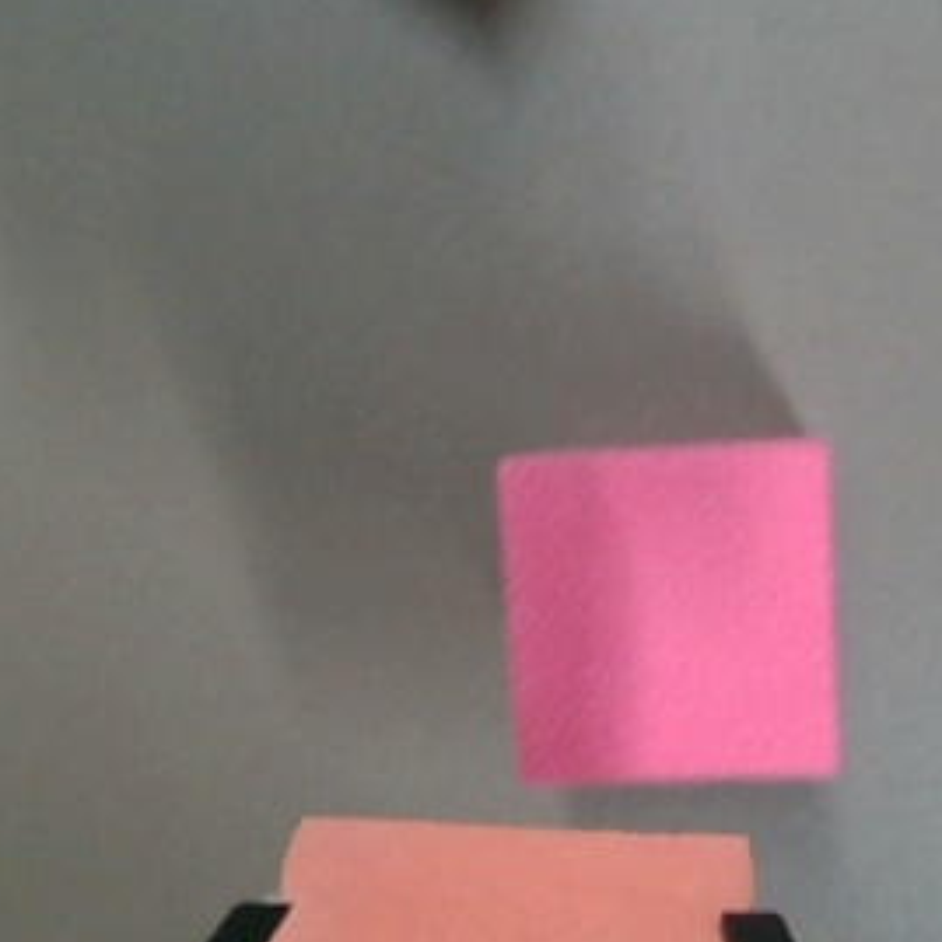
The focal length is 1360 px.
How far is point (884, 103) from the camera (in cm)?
29.1
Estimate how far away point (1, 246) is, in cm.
31.1
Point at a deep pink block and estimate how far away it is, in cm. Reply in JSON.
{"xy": [670, 635], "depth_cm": 24.4}
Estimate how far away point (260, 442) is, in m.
0.309
